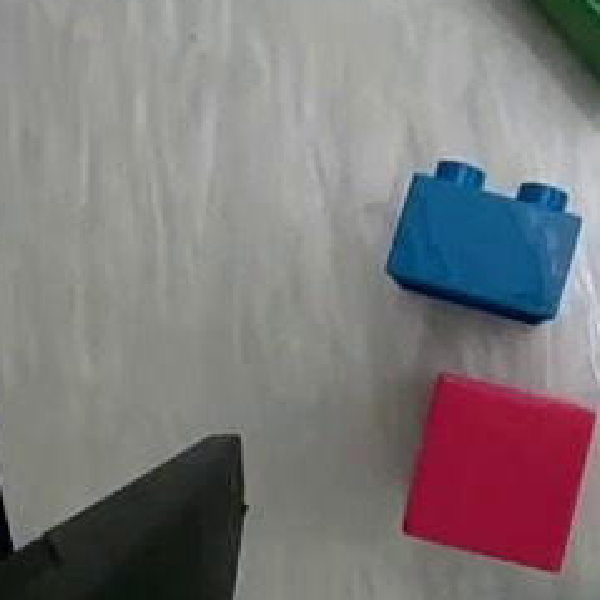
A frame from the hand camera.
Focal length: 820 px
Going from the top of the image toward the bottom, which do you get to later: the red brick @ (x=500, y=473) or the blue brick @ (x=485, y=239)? The red brick
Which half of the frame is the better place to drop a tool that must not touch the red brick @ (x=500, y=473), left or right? Left
